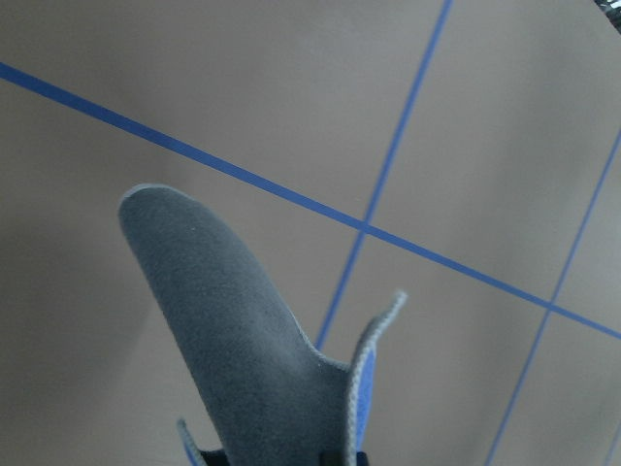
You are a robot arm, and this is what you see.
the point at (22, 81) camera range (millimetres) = 324
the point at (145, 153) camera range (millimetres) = 374
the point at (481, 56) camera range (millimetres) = 528
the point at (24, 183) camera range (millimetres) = 338
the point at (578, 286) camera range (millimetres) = 732
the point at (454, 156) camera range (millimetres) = 540
